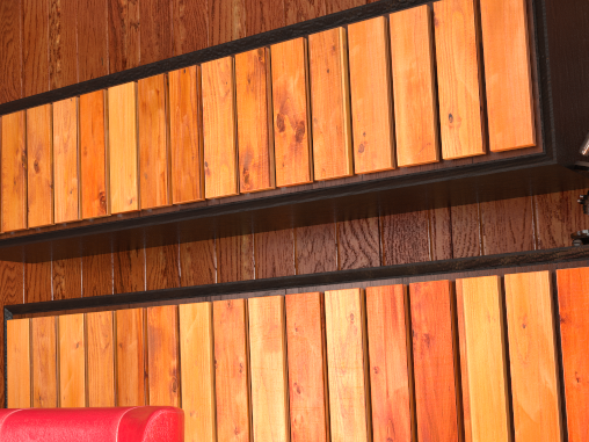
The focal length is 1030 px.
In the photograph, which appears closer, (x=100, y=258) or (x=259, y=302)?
(x=259, y=302)

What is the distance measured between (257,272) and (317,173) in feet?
1.66

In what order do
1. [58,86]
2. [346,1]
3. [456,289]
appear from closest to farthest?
1. [456,289]
2. [346,1]
3. [58,86]

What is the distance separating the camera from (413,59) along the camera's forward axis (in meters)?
2.06

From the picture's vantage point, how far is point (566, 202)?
2191 mm

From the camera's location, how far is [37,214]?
256 centimetres

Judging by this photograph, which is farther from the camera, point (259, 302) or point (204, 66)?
point (204, 66)

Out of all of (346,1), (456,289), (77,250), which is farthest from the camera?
(77,250)

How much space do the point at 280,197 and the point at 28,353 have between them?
81 centimetres

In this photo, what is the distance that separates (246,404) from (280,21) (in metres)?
1.00

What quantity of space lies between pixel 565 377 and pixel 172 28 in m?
1.50

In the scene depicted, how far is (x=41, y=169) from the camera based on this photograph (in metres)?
2.58

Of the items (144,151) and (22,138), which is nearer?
(144,151)

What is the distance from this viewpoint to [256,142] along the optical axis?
87.8 inches

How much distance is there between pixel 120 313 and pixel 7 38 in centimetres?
121

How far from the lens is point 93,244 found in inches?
104

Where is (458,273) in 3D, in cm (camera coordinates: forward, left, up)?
(199, -31, -10)

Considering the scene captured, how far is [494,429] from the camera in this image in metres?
1.88

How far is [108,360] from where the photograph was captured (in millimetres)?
2389

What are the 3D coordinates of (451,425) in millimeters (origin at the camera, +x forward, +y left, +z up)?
(1928, -290, -379)

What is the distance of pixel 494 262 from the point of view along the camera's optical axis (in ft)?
6.39

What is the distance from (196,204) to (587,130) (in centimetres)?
84

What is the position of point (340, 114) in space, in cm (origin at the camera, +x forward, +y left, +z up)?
(213, -9, 22)
